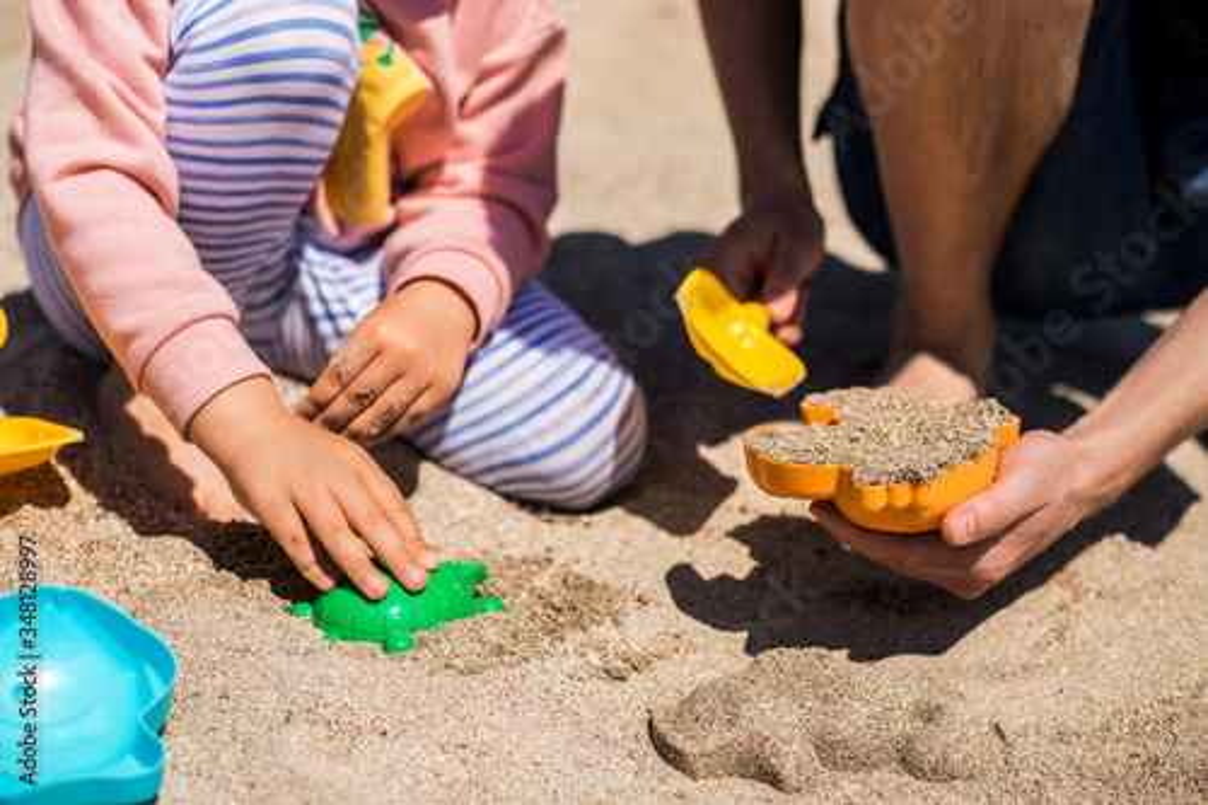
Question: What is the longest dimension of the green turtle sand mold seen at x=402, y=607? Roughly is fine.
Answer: 11 cm

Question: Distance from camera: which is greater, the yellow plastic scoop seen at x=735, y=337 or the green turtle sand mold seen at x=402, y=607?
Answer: the yellow plastic scoop

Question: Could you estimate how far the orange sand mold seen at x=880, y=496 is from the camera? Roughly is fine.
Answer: 98 cm

